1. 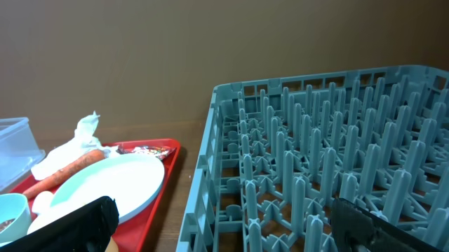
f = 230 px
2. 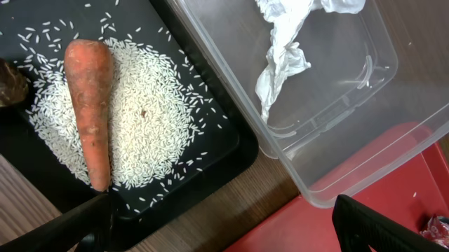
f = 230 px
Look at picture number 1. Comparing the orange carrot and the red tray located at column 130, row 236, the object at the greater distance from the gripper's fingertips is the orange carrot.
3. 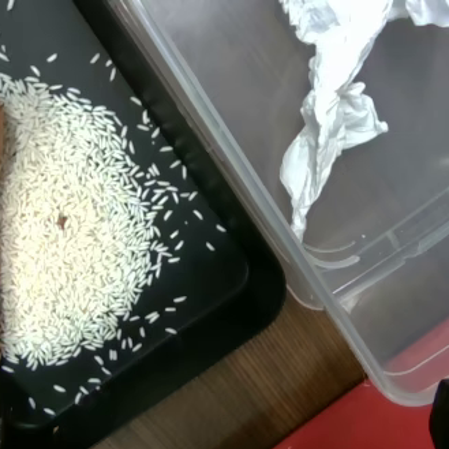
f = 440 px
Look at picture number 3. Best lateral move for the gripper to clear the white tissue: left.
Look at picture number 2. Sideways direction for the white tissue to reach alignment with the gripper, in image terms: left.
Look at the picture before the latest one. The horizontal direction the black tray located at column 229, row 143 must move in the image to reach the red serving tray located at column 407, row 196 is right.
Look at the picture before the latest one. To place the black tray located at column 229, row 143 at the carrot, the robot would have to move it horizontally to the left in the image.
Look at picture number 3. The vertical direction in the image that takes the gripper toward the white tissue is up.
